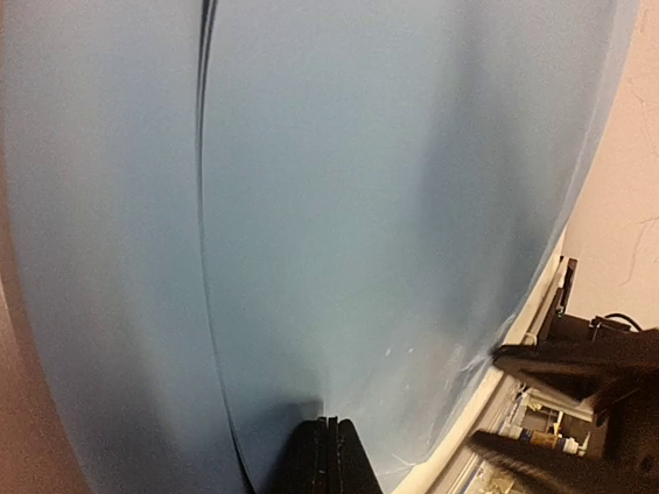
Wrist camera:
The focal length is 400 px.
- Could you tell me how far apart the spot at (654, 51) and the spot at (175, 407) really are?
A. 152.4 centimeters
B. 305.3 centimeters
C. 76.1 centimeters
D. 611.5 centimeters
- C.
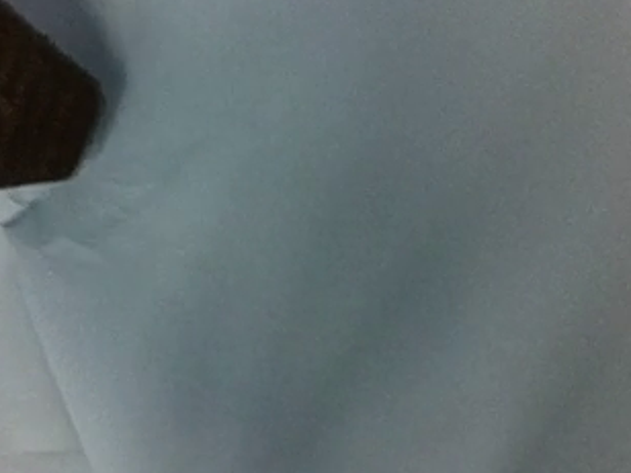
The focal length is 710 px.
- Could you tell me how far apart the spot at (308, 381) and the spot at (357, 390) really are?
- 0.8 centimeters
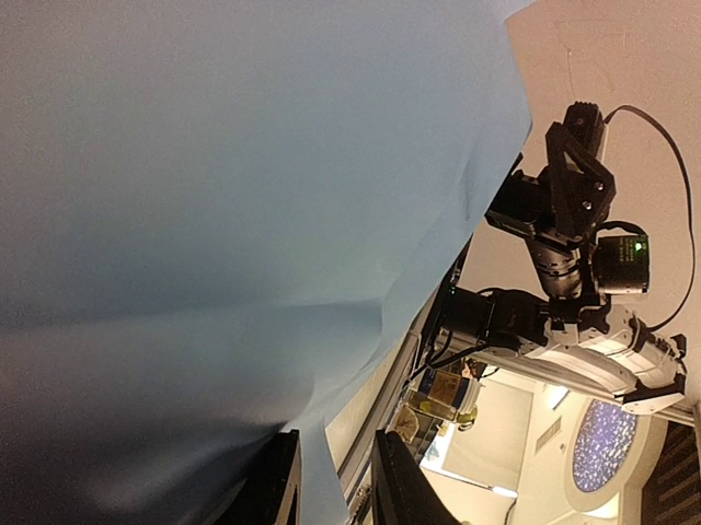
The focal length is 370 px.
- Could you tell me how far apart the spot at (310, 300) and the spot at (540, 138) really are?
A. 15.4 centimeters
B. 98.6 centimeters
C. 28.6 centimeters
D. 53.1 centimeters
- D.
